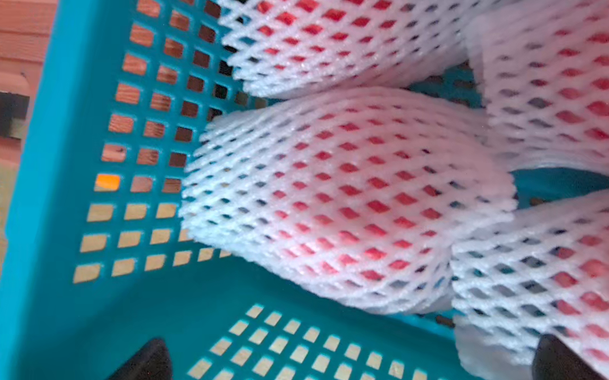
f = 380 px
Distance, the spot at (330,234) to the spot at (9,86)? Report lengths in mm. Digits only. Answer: 203
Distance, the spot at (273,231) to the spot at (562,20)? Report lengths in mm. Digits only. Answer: 122
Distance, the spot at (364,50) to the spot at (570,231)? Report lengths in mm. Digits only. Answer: 92
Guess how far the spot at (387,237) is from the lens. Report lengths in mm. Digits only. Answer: 129
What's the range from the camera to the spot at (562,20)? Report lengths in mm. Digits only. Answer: 110
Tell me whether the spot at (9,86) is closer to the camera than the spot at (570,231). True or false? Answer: false
